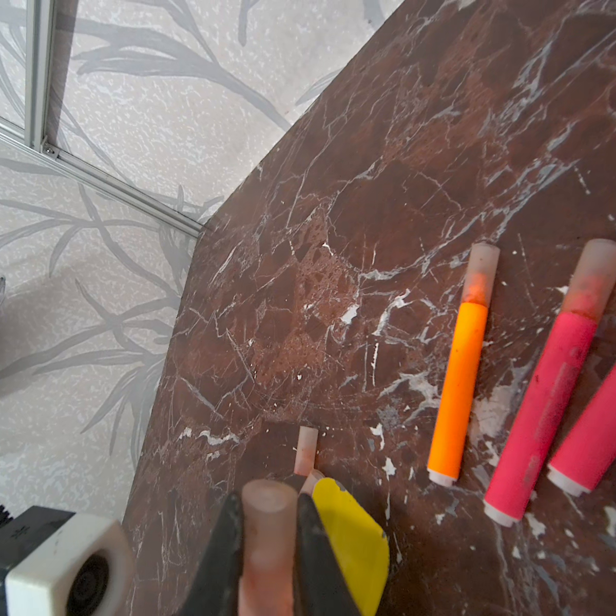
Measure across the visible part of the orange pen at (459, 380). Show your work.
Real size ≈ 13.4 cm
Opposite edges: (440, 484), (485, 244)
Apparent size = √((485 - 440)² + (484 - 244)²) = 244 px
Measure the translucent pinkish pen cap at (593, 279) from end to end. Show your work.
Real size ≈ 3.5 cm
Opposite edges: (579, 314), (609, 240)
Apparent size = √((609 - 579)² + (314 - 240)²) = 80 px
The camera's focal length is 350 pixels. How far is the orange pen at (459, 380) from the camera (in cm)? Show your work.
Distance from the camera = focal length × real size / apparent size = 350 × 13.4 / 244 = 19.2 cm
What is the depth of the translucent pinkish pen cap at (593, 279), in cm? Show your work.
Distance from the camera = focal length × real size / apparent size = 350 × 3.5 / 80 = 15.3 cm
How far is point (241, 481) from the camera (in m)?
0.369
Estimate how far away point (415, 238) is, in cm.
27.7
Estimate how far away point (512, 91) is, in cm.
24.6
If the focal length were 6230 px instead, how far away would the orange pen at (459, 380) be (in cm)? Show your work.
Distance from the camera = focal length × real size / apparent size = 6230 × 13.4 / 244 = 342.1 cm
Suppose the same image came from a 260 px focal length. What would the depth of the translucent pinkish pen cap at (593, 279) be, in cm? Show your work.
Distance from the camera = focal length × real size / apparent size = 260 × 3.5 / 80 = 11.4 cm
